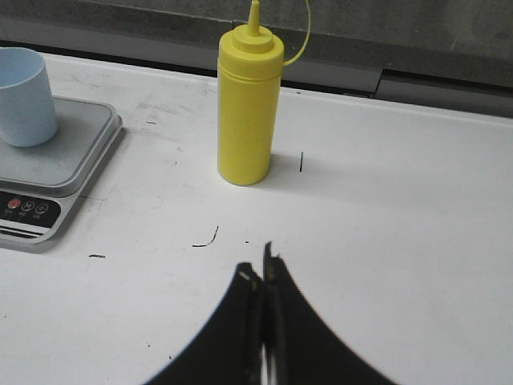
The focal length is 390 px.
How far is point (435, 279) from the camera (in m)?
0.395
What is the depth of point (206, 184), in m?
0.461
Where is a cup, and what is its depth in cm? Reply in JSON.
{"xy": [27, 108], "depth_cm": 40.0}
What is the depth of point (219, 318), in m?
0.082
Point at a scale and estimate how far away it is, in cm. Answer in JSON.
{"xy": [45, 176], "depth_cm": 40.9}
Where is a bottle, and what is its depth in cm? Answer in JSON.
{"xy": [250, 63], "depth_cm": 34.6}
